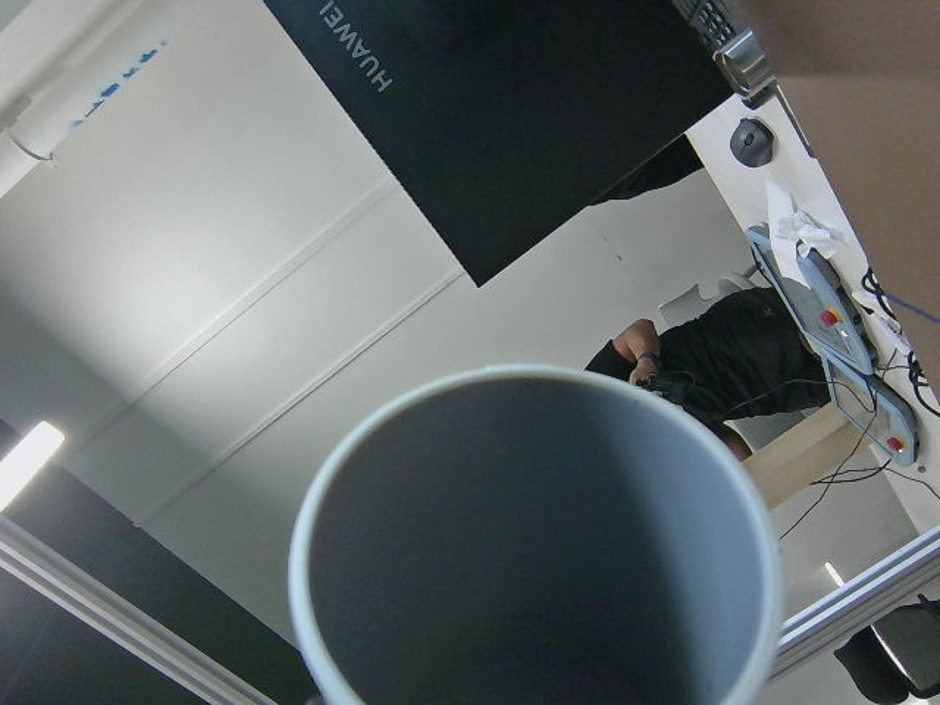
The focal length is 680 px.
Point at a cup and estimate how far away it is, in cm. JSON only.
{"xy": [526, 535], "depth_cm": 15.5}
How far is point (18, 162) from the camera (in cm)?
208.0
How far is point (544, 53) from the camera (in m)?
0.671
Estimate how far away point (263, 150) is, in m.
2.538
